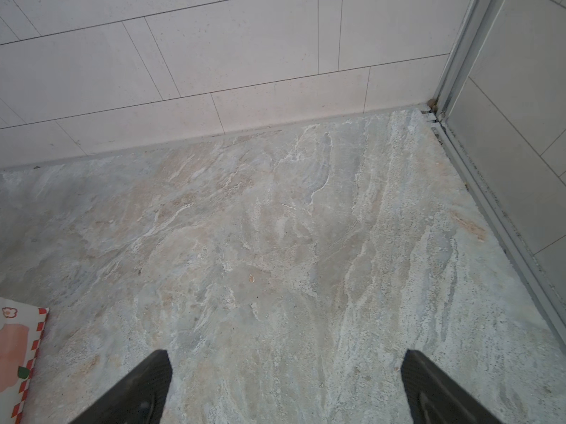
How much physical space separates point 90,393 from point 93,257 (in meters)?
0.191

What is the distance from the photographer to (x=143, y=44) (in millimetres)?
413

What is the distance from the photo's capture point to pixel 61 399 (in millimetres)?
275

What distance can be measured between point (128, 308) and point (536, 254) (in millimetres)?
568

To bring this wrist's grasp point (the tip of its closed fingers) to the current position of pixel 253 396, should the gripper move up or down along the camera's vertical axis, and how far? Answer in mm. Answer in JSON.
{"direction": "down", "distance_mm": 136}

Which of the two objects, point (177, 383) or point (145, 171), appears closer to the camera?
point (177, 383)

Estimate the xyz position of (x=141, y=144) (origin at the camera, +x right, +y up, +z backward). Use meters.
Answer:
(-0.323, 0.143, -0.557)

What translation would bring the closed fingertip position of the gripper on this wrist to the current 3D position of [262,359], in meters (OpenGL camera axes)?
(-0.024, -0.108, -0.182)

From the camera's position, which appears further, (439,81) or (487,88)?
(439,81)

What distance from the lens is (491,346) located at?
252 mm

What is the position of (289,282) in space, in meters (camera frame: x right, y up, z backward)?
(0.009, -0.091, -0.321)

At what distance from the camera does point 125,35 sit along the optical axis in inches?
15.88

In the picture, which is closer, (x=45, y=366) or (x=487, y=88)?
(x=45, y=366)

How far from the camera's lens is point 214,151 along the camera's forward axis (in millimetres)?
494

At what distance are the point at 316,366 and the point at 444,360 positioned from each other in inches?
5.49

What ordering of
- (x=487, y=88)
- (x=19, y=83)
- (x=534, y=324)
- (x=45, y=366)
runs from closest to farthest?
1. (x=534, y=324)
2. (x=45, y=366)
3. (x=487, y=88)
4. (x=19, y=83)

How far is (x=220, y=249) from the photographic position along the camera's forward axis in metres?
0.363

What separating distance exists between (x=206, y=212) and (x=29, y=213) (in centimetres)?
36.5

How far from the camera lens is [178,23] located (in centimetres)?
39.6

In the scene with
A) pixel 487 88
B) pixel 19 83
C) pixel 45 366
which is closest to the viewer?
pixel 45 366

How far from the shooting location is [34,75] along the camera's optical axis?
43.9 cm

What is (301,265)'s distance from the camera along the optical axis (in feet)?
1.090

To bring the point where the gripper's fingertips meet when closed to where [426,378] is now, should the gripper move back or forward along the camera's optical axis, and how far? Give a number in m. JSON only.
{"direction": "back", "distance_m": 0.018}

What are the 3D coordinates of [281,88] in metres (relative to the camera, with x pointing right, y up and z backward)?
(-0.005, 0.223, -0.480)

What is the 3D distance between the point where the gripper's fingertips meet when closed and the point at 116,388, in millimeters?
55

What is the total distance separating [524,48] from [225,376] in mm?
542

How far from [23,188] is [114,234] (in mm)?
291
